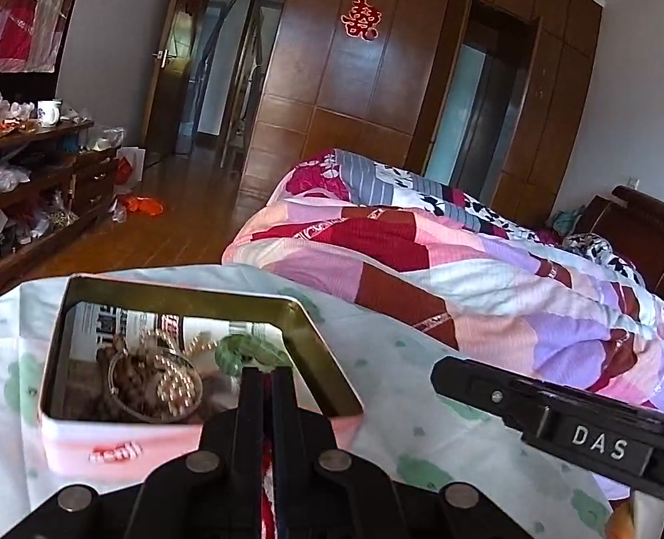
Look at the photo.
Depth estimate for the tin located at (117, 447), please. Give it in centimetres. Answer in a sentence. The distance between the camera and the tin located at (117, 447) comes out to 17.7 centimeters.
If I'm looking through this camera, how far away is point (23, 493)? Give it in centimetres. Answer in a sentence. From the lens, point (23, 493) is about 14.8 centimeters away.
Calculate the distance from the red double-happiness cutout located at (360, 17) to point (59, 429). Give it in centimetres. Answer in a sentence. The actual distance between the red double-happiness cutout located at (360, 17) and point (59, 429) is close to 321.0 centimeters.
From where this photo was taken, how far away is the red double-happiness cutout located at (360, 17)? Give it in centimetres. Answer in a sentence. The image puts the red double-happiness cutout located at (360, 17) at a depth of 267.1 centimeters.
How far away does point (204, 68) sit from the point where this was shot? Give it in centimetres. Answer in a sentence. Seen from the camera, point (204, 68) lies at a depth of 364.1 centimeters.
Tell me the distance from the camera to point (486, 44). Give it in centimetres. Answer in a sentence. The depth at point (486, 44) is 331.1 centimeters.
